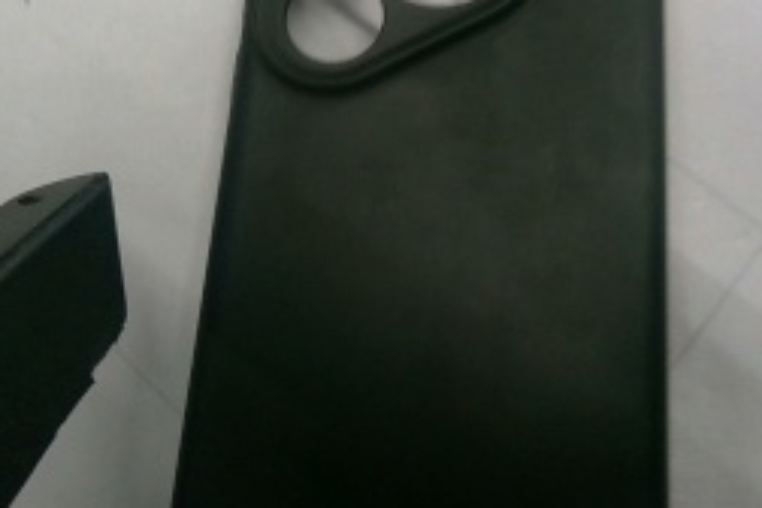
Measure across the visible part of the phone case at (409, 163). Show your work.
Real size: about 7.8 cm
Edges: (225, 163), (663, 163)
Apparent size = 663 - 225 = 438 px
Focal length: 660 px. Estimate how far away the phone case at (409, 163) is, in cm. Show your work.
Depth = focal length * real size / apparent size = 660 * 7.8 / 438 = 11.8 cm
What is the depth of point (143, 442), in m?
0.115
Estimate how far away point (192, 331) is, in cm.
11.9
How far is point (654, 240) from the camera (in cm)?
11.2
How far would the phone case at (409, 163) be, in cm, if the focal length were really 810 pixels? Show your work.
Depth = focal length * real size / apparent size = 810 * 7.8 / 438 = 14.4 cm
